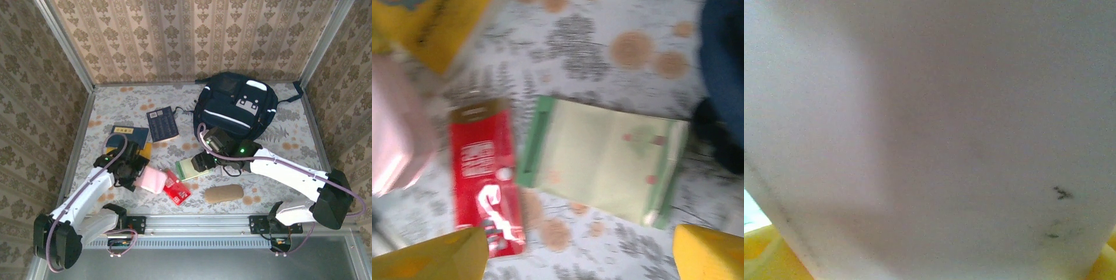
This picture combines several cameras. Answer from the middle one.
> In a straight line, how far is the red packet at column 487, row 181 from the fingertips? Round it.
The gap from the gripper tips to the red packet at column 487, row 181 is around 7 inches.
